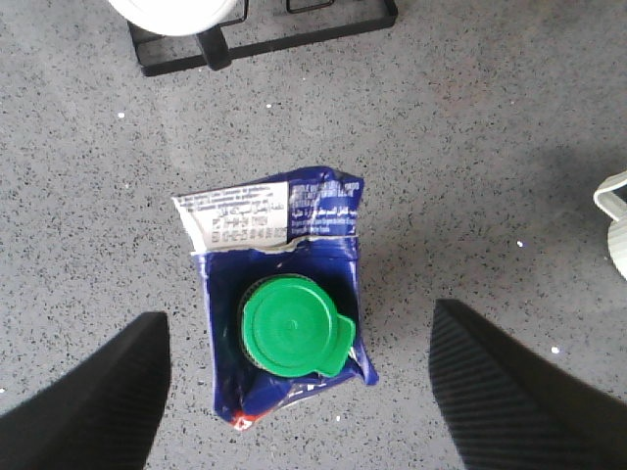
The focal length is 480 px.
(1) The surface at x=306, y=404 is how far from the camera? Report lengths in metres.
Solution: The surface at x=306, y=404 sits about 0.333 m away.
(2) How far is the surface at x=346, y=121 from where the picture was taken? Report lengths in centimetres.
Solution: The surface at x=346, y=121 sits about 40.3 cm away.
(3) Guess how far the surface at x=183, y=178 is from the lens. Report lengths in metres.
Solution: It's about 0.374 m away.
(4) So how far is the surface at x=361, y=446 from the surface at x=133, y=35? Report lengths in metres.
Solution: Around 0.358 m.
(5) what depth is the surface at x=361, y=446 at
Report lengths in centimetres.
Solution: 32.8 cm from the camera.
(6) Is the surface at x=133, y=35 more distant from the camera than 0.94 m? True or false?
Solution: False
